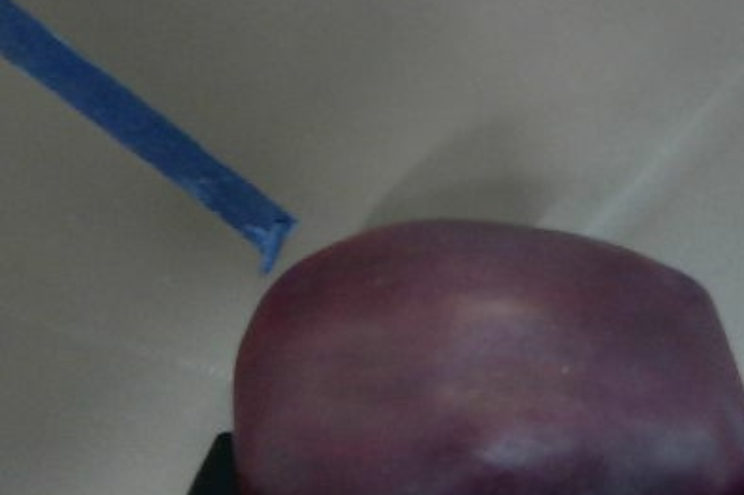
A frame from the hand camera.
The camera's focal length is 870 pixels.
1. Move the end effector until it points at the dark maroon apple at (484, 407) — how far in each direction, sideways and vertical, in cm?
0.4 cm to the left, 2.0 cm up
